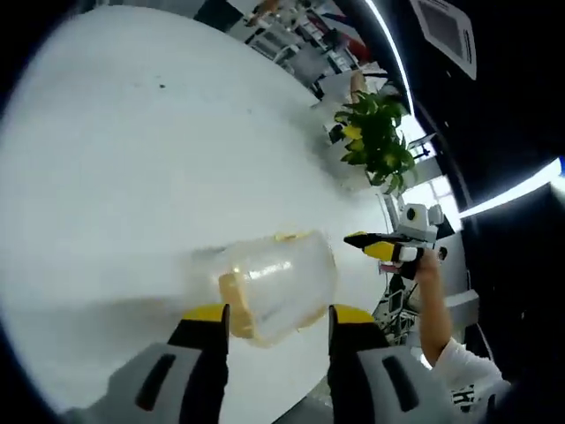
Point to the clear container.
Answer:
(278, 287)

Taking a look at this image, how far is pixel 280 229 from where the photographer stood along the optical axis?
32.1 cm

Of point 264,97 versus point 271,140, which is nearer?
point 271,140

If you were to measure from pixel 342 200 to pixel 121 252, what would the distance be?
610mm

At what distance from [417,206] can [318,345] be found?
12.64 inches

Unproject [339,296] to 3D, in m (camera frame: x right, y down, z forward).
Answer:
(0.143, 0.185, 0.403)

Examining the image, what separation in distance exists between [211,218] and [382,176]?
0.515m

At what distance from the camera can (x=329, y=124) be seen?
2.538ft

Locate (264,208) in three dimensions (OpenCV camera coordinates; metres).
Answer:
(-0.025, -0.017, 0.308)

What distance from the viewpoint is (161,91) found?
0.208 m

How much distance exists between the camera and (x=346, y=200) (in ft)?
2.079

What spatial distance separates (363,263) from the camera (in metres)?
0.586

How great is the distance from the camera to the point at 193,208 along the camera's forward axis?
8.40 inches

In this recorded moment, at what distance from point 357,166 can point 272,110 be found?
12.42 inches

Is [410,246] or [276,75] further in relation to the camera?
[276,75]

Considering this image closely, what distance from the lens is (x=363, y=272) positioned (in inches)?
22.20

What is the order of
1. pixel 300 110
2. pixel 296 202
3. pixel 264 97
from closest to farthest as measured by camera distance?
pixel 296 202
pixel 264 97
pixel 300 110

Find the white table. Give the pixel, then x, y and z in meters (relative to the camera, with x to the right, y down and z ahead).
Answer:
(132, 159), at (-0.176, -0.072, 0.163)

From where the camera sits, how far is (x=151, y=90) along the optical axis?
194 mm
